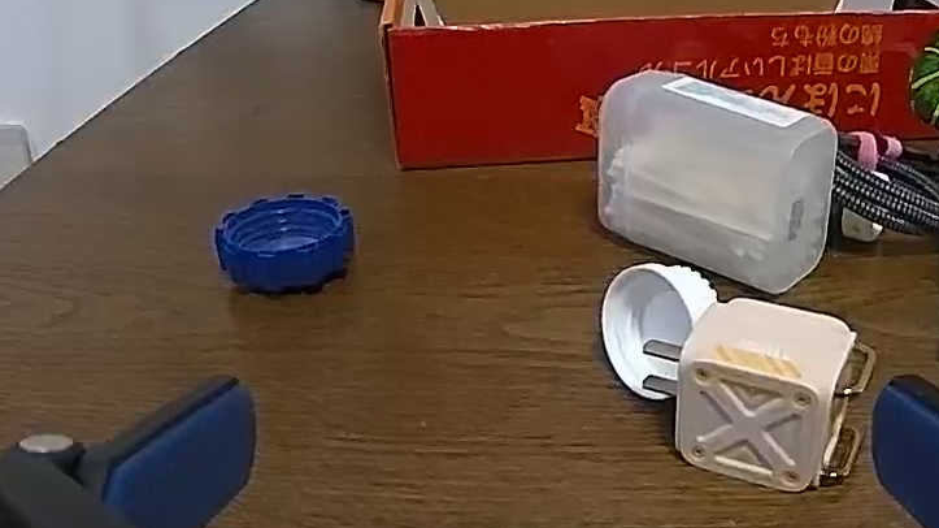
Q1. Robot gripper fingers open to 2.4 cm: is the blue lid located at column 294, row 242 too wide to fit between them?
(A) No (B) Yes
A1. B

Q2. Picture the camera frozen in place: which way must the blue lid located at column 294, row 242 move to reach the horizontal centre of the image?
(A) right (B) left
A2. A

